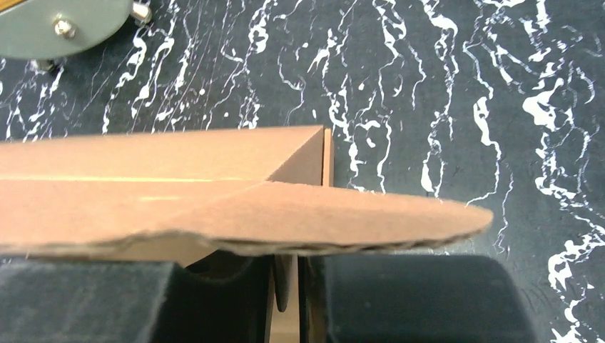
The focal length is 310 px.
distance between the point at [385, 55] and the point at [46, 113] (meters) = 0.440
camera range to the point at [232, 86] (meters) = 0.367
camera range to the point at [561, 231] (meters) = 0.258
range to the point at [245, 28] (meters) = 0.394
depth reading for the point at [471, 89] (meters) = 0.314
